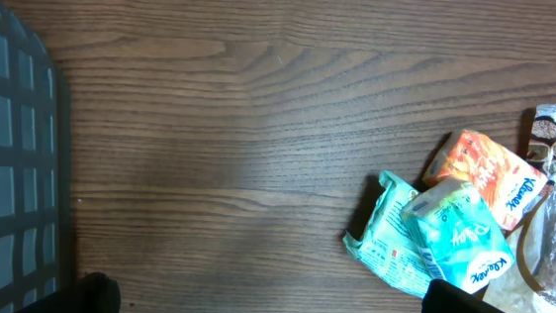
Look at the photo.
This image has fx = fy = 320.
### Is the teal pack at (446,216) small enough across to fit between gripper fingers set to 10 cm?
Yes.

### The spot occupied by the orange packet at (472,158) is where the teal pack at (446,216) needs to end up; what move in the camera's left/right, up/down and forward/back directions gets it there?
Right by 3.9 cm, up by 4.1 cm and forward by 3.3 cm.

